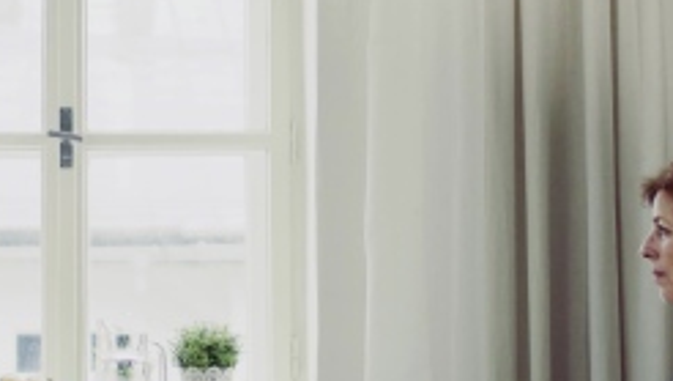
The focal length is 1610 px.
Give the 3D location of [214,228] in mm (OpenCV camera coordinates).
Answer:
(-263, 83, 3465)

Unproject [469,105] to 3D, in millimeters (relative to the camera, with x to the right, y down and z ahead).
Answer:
(257, -165, 3126)

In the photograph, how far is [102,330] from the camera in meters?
3.09

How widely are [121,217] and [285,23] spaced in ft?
1.80

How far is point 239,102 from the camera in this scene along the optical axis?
3496 mm

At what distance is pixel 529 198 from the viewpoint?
3.10 meters

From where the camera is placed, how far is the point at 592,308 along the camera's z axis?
3.06 meters

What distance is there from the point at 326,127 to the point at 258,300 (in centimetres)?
46

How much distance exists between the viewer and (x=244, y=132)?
348 centimetres

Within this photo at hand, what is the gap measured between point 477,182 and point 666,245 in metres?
1.02

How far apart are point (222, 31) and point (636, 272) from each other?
106 cm

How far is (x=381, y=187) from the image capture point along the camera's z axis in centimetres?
312

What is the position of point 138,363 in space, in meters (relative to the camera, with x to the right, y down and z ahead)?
(-0.33, 0.28, 2.64)

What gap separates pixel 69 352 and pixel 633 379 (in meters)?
1.17

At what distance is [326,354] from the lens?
3171 millimetres

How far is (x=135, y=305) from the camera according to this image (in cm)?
342

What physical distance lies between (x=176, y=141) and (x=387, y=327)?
2.20 feet

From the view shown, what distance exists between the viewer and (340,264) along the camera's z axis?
3.20 m
